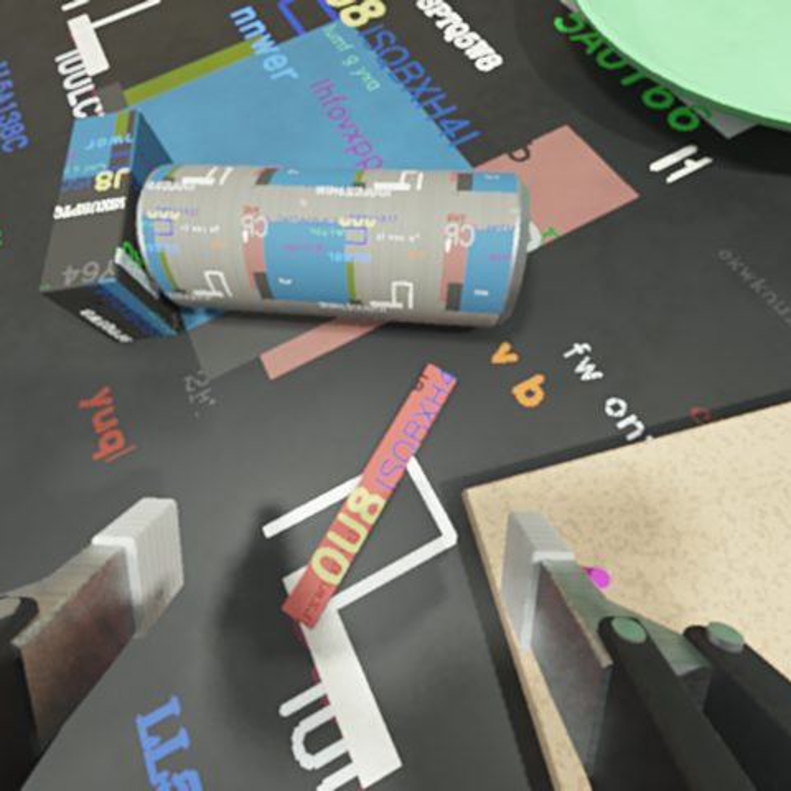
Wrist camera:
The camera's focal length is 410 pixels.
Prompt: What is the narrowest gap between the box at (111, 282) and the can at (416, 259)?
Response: Roughly 0.7 centimeters

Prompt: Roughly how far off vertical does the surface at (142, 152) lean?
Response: Roughly 1 degree

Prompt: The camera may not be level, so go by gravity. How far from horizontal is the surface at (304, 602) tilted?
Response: Roughly 0 degrees

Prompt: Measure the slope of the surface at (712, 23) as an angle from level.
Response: Roughly 0 degrees

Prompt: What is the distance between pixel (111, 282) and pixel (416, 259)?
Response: Roughly 10.8 centimeters

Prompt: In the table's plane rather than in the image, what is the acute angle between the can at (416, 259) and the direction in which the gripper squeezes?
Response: Roughly 5 degrees

